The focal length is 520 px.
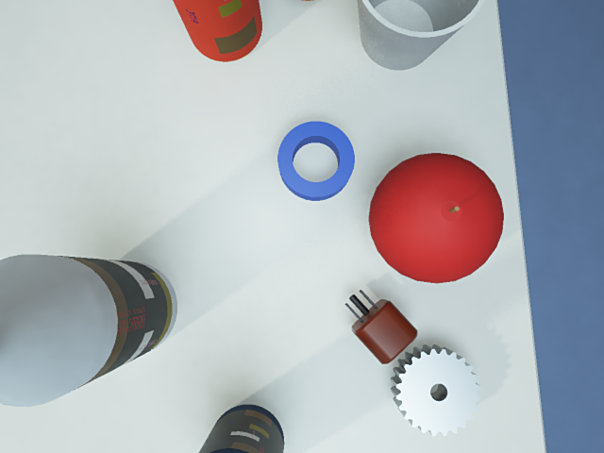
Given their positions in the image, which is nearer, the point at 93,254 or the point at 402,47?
the point at 402,47

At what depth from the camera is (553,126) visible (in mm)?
1092

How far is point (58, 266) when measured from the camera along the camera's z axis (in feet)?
0.727

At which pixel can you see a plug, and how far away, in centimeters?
(382, 328), 32.3 centimeters

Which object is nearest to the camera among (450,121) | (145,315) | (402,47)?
(145,315)

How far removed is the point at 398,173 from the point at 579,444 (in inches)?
39.06

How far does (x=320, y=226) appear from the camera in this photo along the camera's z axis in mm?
366

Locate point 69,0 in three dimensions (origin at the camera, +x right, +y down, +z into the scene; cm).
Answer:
(-17.0, -16.6, 38.0)

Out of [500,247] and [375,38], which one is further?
[500,247]

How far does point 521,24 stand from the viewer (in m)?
1.113

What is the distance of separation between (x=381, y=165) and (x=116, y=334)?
213mm

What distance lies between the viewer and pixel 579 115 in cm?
109.5

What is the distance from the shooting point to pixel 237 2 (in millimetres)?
302

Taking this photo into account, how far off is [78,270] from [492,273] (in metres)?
0.268

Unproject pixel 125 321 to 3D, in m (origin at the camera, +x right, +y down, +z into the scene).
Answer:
(-0.086, 0.046, 0.254)

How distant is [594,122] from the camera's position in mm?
1093

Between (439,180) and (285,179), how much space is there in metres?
0.104

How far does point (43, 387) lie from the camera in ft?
0.683
